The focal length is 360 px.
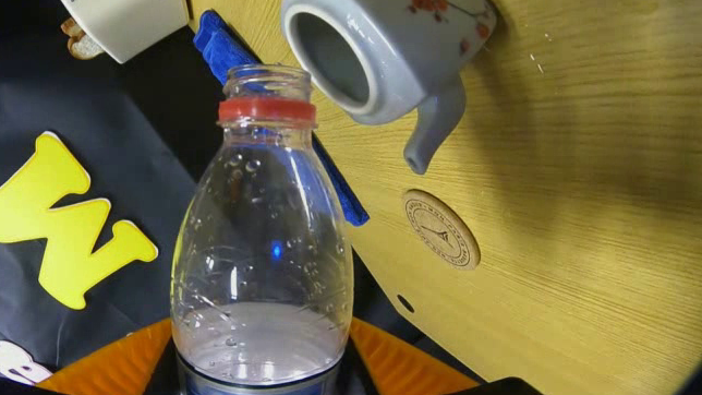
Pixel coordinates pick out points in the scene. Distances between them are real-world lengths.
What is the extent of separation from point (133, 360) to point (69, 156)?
52.3 cm

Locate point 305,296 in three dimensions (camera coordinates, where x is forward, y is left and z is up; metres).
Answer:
(0.089, 0.011, -0.030)

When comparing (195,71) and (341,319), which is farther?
(195,71)

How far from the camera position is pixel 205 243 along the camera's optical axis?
0.08m

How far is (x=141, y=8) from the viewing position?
1.080 feet

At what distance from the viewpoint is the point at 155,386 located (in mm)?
74

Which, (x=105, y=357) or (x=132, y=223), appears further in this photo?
(x=132, y=223)

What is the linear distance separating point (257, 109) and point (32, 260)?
678 mm

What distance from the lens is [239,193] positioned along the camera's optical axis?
0.09 m

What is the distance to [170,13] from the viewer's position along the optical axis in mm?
374

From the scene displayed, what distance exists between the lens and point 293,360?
87mm

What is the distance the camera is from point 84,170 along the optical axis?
0.43m

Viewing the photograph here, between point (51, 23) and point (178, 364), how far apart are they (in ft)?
2.02

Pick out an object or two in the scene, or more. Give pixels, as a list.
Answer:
- open teapot (382, 40)
- water bottle (261, 294)
- counter (581, 140)

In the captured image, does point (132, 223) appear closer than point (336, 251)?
No

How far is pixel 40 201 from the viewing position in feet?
1.34

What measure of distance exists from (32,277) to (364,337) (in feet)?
2.29

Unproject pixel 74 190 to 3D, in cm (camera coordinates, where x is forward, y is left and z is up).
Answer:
(43.3, 44.8, 0.7)
